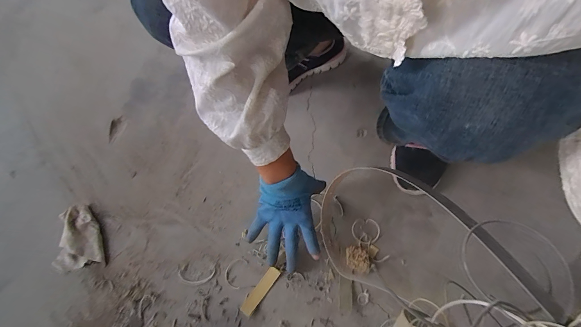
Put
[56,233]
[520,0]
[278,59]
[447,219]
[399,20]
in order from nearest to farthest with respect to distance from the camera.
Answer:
[520,0] → [399,20] → [278,59] → [447,219] → [56,233]

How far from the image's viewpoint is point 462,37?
0.20 meters

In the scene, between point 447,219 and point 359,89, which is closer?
point 447,219

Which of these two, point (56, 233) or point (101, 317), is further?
point (56, 233)

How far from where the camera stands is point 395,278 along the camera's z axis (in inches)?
20.56

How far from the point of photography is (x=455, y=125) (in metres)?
0.24

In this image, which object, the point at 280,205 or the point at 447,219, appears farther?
the point at 447,219

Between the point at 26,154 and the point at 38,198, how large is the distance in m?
0.12

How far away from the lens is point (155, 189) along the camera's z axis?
0.63m

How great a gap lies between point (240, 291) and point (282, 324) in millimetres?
92

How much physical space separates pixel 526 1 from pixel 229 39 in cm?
22.4

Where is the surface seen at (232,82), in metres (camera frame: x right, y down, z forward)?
(-0.064, -0.090, 0.334)

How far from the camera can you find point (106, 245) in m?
0.59

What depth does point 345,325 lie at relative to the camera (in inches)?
19.54

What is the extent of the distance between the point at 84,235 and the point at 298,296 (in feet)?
1.43

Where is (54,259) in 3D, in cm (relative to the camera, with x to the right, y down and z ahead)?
(-46.1, 18.7, 58.4)

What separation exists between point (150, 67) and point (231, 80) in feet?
1.97

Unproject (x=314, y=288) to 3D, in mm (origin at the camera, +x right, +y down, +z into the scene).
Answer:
(41, 219, 524)

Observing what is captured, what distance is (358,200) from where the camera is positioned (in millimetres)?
575

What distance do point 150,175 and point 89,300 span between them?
255mm

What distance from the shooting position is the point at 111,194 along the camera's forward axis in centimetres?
63.7

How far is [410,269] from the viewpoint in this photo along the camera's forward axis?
524mm

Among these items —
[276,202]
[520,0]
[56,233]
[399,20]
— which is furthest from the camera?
[56,233]
